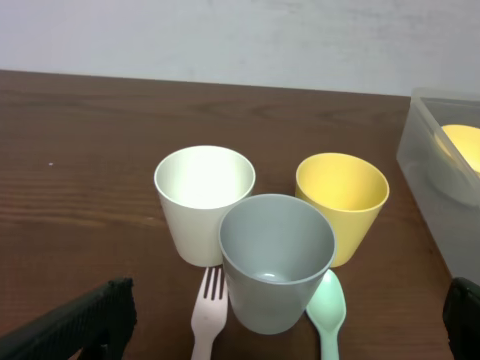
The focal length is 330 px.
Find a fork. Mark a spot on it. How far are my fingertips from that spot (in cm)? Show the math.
Where the fingertips would meet: pixel (282, 295), depth: about 9.5 cm
Fork: pixel (210, 306), depth: about 25.2 cm
Forward = object depth - fingertip depth = 25.2 - 9.5 = 15.7 cm
Right of the fingertips: about -5.8 cm
Down from the fingertips: about 6.4 cm
Total distance = sqrt(forward^2 + right^2 + down^2) = sqrt(15.7^2 + (-5.8)^2 + 6.4^2) = 17.9 cm
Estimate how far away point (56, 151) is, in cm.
38.3
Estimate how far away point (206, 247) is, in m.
0.257
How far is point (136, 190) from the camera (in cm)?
34.7
